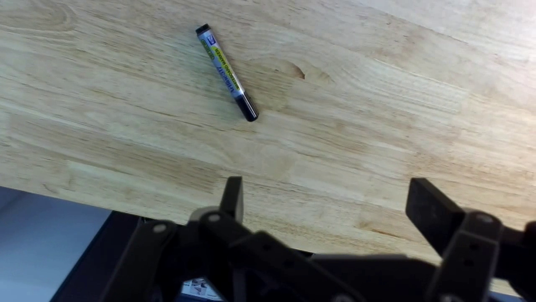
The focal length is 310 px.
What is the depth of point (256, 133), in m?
0.426
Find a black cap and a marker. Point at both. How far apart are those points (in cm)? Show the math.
Black cap: at (247, 108), depth ≈ 39.3 cm
Marker: at (228, 71), depth ≈ 36.9 cm
Gap in the image plane ≈ 4.6 cm
Depth gap = 39.3 − 36.9 = 2.4 cm
Total distance = √(gap in the image plane² + depth gap²) = √(4.6² + 2.4²) = 5.2 cm
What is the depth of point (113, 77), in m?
0.385
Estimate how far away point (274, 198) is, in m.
0.473
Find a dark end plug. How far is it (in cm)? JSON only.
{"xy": [203, 29], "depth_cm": 35.1}
